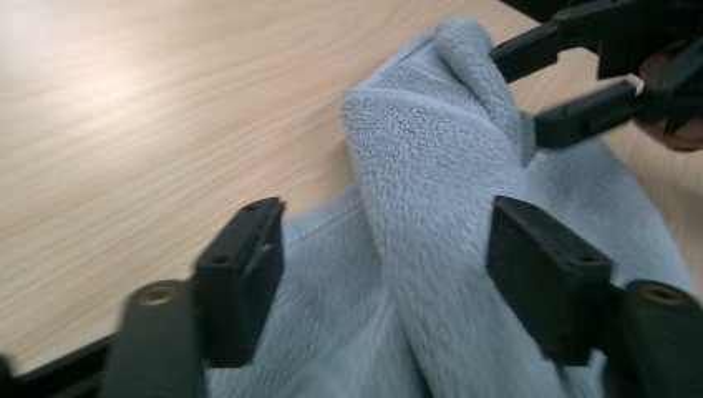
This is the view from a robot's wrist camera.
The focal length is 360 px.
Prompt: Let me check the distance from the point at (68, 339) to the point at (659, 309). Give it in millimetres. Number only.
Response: 183

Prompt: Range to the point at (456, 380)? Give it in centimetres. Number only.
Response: 12.0

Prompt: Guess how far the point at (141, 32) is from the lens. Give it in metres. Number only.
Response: 0.257

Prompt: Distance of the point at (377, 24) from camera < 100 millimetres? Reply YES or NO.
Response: NO

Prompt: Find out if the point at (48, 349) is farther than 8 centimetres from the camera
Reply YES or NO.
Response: YES

